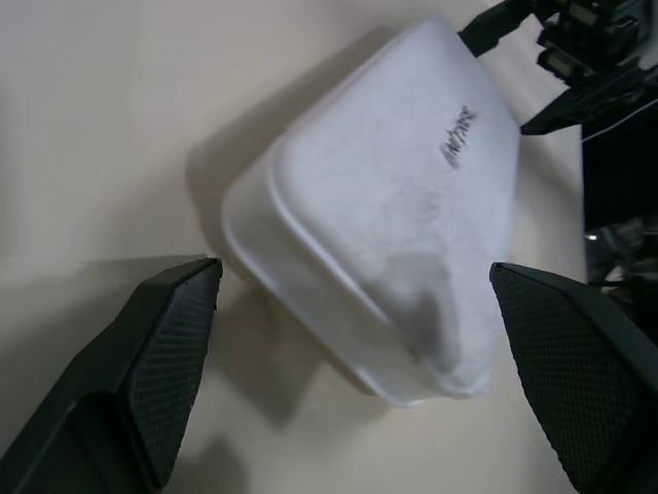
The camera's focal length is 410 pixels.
**Say the depth of the spot at [295, 232]. A rough figure will do. Spell it out.**
nine centimetres

**What depth would a depth sensor at the camera report for the spot at [148, 267]? A rough figure will do. Spell it out.**
ten centimetres

**How far does the camera sit from the spot at [441, 297]? A rough figure will do. Spell it out.**
eleven centimetres

**Do you think the spot at [375, 283] or the spot at [607, 389] is closer to the camera?**
the spot at [607, 389]

**Give me the range from the camera to the spot at [130, 228]. A rough figure will do. Spell it out.**
ten centimetres

